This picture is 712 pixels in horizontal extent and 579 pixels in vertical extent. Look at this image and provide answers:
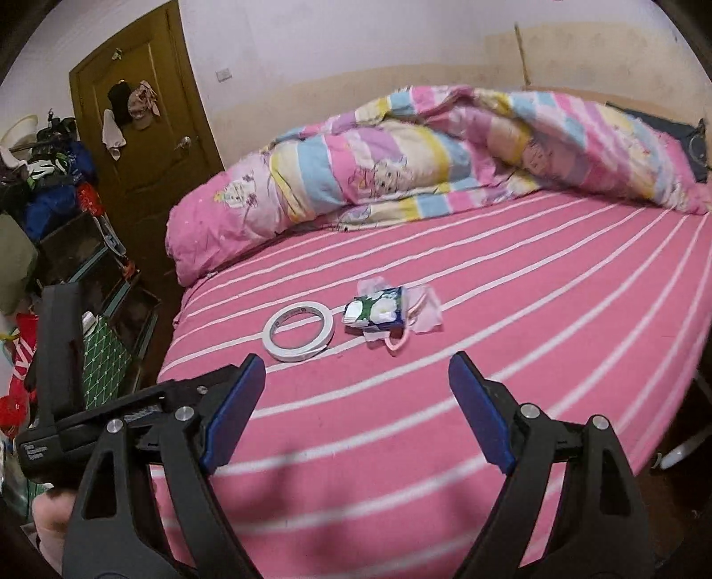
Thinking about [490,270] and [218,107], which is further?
[218,107]

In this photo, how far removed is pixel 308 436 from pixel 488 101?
28.14 inches

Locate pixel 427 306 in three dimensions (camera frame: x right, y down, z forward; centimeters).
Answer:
(9.0, 2.5, 34.0)

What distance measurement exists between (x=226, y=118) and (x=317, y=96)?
0.565 metres

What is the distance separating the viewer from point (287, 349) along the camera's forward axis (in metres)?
0.338

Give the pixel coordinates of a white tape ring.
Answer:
[297,331]

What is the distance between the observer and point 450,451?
19.8cm

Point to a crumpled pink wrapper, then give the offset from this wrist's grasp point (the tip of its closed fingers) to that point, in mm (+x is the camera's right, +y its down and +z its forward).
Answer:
(426,311), offset (86, -5, 207)

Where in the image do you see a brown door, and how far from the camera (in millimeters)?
(147,133), 1089 millimeters

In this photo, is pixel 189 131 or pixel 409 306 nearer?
pixel 409 306

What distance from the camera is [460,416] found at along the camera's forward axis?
8.79 inches

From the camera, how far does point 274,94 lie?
129.0cm

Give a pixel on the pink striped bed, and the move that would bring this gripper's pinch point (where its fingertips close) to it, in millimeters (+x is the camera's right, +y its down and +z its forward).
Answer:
(511,311), offset (194, -5, 179)

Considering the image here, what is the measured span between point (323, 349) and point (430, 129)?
1.890 ft

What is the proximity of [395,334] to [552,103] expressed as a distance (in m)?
0.858

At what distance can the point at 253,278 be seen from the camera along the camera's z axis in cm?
52.5

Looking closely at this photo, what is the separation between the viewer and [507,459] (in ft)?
0.194

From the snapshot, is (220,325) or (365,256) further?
(365,256)

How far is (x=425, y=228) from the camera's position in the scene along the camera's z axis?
1.759 feet

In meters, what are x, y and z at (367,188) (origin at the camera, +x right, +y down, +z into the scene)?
(0.023, -0.216, 0.579)

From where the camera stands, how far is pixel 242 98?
48.90 inches
